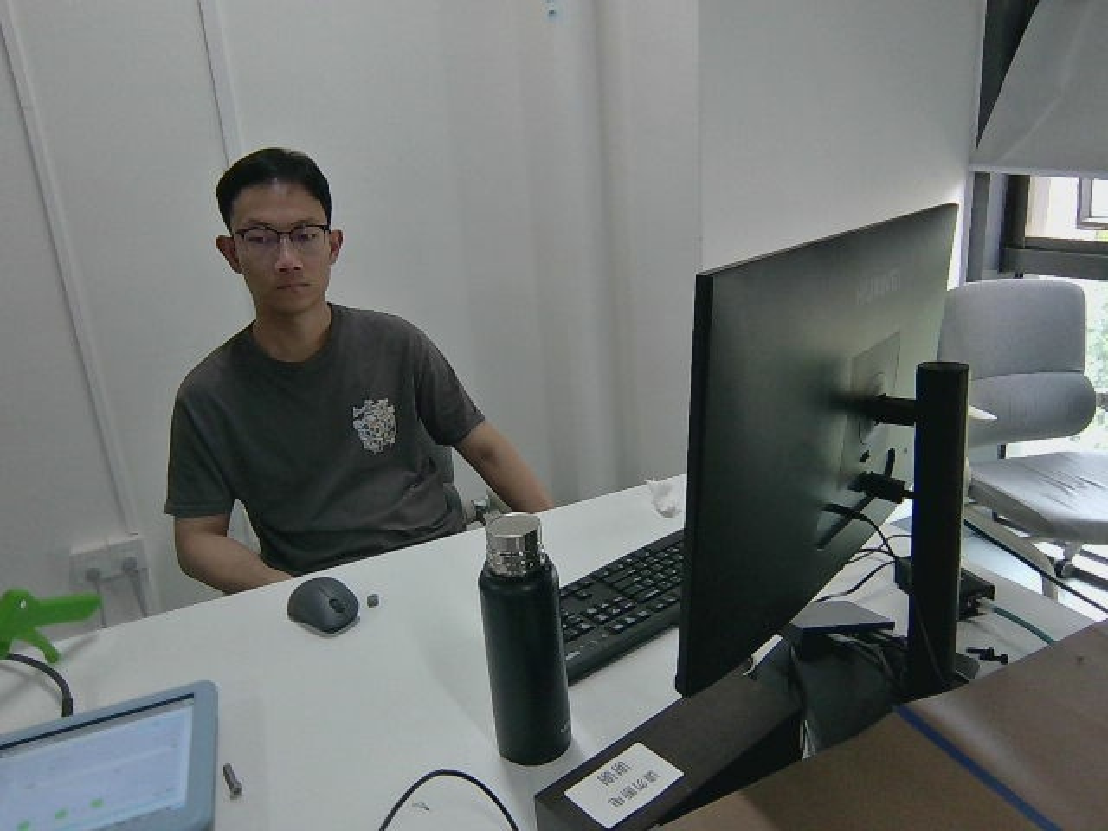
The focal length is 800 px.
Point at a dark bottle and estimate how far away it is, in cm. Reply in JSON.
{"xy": [516, 580], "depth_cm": 67.6}
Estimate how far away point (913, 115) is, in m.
2.095
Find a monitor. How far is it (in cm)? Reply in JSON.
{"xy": [814, 329], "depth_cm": 59.9}
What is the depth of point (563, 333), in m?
2.402
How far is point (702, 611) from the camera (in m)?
0.572
